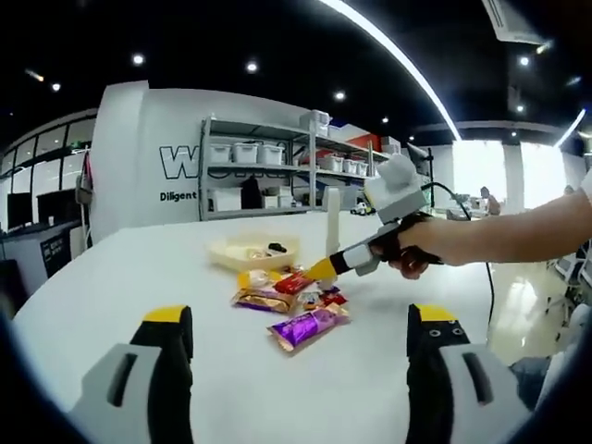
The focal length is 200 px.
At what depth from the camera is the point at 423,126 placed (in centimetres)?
410.7

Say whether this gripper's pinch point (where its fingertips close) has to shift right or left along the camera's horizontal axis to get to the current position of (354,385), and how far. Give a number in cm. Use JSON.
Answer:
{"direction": "right", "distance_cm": 4.6}

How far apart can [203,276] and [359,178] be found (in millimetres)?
3485

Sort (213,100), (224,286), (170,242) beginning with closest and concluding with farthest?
(224,286), (170,242), (213,100)

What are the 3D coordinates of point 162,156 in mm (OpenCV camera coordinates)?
(-1828, -861, 2027)

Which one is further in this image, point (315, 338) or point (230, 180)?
point (230, 180)

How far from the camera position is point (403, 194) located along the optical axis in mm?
204

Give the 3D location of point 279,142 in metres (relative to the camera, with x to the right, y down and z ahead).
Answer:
(-0.333, -1.312, 3.076)

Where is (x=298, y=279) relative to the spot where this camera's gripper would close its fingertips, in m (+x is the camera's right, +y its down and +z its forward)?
(0.000, 0.039, 0.167)

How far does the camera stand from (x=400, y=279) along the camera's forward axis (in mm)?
302

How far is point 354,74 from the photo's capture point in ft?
8.176

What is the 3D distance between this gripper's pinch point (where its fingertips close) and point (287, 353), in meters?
0.080

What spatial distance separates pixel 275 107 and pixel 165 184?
7.079ft

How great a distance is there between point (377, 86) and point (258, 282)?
3.904m

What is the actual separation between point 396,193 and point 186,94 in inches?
124.10

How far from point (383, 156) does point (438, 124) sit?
2.192 meters

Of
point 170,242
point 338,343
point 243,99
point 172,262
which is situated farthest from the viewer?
point 243,99

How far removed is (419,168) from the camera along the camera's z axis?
72.55 inches

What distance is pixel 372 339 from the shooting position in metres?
0.166

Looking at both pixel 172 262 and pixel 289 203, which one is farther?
pixel 289 203

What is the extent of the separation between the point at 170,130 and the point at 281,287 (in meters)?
2.812

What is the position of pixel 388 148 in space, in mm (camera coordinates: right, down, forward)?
(2235, -1830, 4300)

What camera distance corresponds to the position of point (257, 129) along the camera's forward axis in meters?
2.462

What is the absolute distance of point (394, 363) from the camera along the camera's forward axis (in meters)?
0.127

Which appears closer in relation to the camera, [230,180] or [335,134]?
[230,180]

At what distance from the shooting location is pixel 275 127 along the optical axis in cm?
242.3

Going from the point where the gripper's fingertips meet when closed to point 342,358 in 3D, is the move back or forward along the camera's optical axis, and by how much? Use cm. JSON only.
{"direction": "forward", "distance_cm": 2.0}
